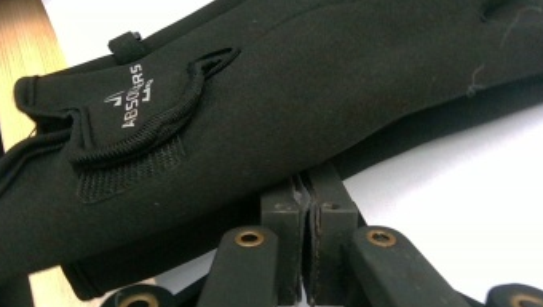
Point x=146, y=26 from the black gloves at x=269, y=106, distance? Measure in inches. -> 5.1 in
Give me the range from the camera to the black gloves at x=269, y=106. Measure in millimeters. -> 91 mm
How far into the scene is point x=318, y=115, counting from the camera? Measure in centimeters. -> 9.1 cm
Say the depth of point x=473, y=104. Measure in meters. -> 0.114 m
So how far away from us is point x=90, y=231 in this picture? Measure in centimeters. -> 8.3 cm
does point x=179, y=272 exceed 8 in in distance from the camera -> no
